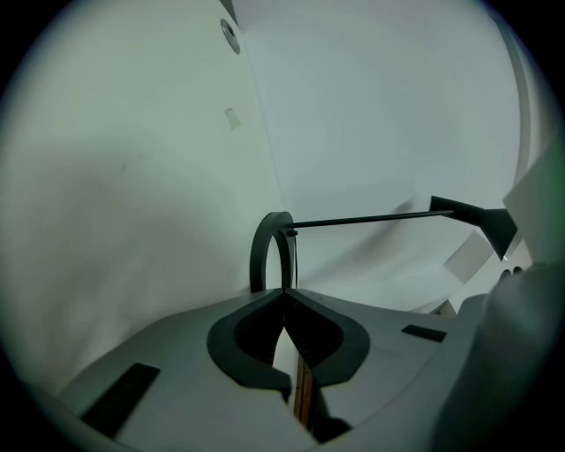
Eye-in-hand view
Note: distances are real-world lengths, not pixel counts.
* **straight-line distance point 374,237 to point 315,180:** 24cm
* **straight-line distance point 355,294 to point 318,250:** 24cm
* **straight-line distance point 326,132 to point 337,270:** 39cm
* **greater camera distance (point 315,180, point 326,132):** Point 315,180
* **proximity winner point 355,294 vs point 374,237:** Point 374,237
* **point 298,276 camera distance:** 42cm
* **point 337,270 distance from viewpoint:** 40cm
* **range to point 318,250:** 37cm
